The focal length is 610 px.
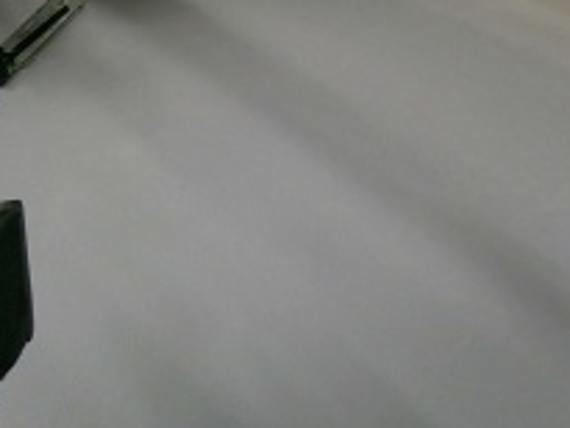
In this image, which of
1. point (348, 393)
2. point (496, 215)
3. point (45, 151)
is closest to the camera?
point (348, 393)

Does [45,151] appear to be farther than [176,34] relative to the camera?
No

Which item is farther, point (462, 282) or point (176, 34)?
point (176, 34)

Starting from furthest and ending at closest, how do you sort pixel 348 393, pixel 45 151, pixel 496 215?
pixel 45 151 > pixel 496 215 > pixel 348 393

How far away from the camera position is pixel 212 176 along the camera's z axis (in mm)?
178

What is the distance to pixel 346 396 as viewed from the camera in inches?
5.49

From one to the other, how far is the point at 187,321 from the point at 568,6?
6.71 inches

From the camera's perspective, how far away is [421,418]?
136 mm

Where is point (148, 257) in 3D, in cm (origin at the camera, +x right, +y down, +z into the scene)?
(-3.7, 1.1, 16.4)

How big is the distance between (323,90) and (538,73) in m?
0.069

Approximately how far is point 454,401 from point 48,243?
113mm

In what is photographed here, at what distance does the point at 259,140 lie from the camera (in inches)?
7.29

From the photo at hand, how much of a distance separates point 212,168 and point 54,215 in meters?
0.048

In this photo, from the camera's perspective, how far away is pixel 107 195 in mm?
177

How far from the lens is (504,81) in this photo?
193 millimetres

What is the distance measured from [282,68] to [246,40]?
0.020 m

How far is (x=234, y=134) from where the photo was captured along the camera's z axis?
0.187m

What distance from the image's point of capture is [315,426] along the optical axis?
0.136 metres

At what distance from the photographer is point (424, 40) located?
0.678 feet

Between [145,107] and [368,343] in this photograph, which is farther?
[145,107]

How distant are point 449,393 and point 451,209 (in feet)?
0.165

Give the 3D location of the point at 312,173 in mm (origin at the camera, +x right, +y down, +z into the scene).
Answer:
(8, -12, 176)

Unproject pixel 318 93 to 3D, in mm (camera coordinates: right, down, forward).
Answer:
(11, -39, 195)
